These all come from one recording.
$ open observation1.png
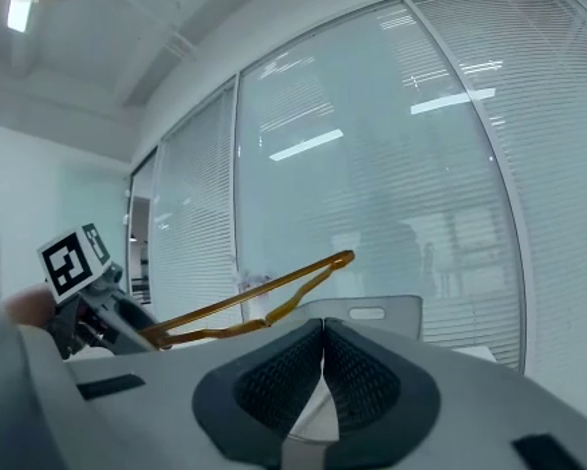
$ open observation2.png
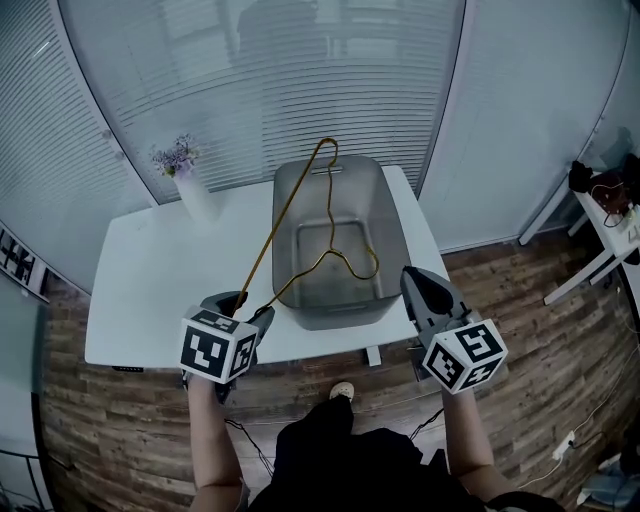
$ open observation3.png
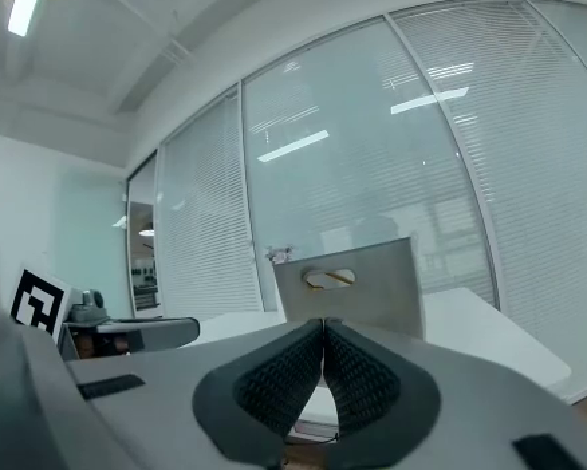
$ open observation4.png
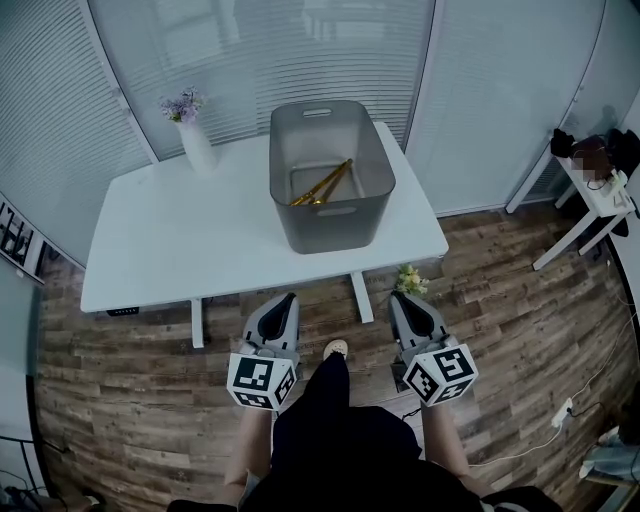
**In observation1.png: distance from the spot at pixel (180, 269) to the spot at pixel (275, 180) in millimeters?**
926

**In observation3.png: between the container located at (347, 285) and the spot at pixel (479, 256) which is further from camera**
spot at pixel (479, 256)

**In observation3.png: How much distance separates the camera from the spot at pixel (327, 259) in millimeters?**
289

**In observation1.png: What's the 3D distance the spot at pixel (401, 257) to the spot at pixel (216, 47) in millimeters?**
2214

